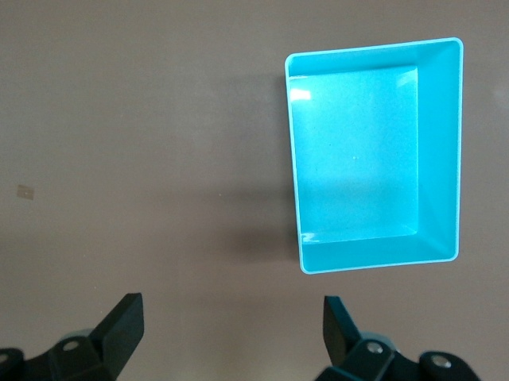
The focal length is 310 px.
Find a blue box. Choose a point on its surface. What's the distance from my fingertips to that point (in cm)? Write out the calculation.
Where the fingertips would meet: pixel (236, 303), depth ≈ 16.4 cm
Blue box: pixel (375, 110), depth ≈ 52.0 cm
Forward = object depth - fingertip depth = 52.0 - 16.4 = 35.6 cm
Right of the fingertips ≈ 21.3 cm
Down from the fingertips ≈ -19.7 cm
Total distance = sqrt(forward^2 + right^2 + down^2) = sqrt(35.6^2 + 21.3^2 + (-19.7)^2) = 45.9 cm
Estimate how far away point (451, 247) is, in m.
0.456
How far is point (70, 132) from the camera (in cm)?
52.8
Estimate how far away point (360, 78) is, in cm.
51.1
